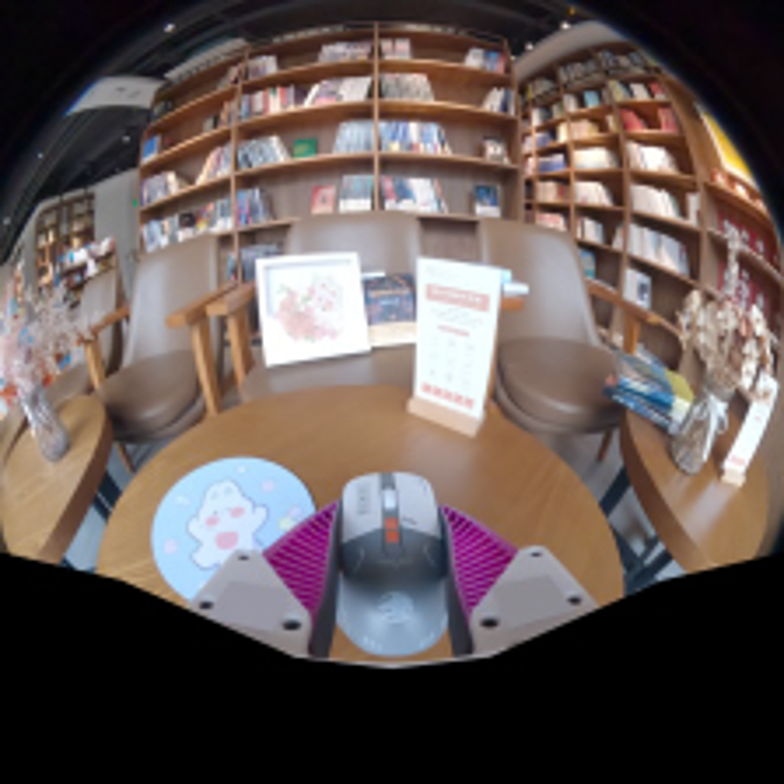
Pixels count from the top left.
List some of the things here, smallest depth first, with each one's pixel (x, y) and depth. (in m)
- round blue mouse pad: [225, 505], 0.286 m
- white sign with wooden base: [456, 302], 0.343 m
- brown leather chair: [155, 393], 0.660 m
- brown leather chair: [554, 369], 0.774 m
- white picture frame: [309, 306], 0.776 m
- dark blue book: [390, 302], 0.868 m
- brown leather chair: [386, 243], 0.893 m
- dark blue book: [404, 194], 1.481 m

